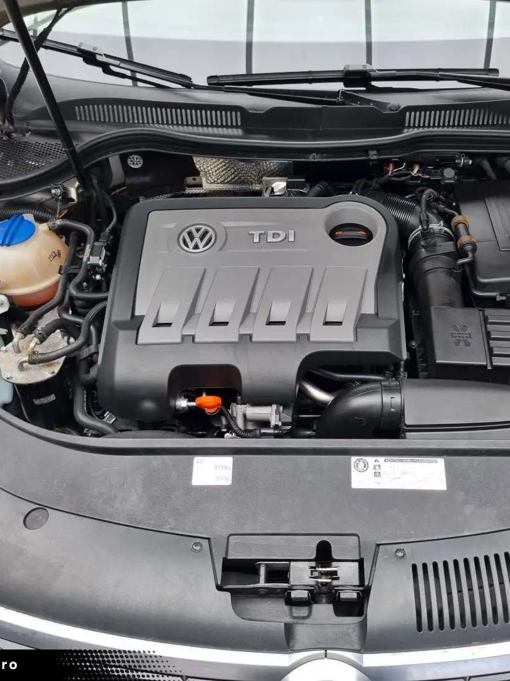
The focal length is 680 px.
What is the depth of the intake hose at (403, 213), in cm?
126.0
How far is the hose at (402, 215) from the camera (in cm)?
126.0
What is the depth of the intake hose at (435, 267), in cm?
117.0
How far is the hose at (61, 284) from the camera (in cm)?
119.0
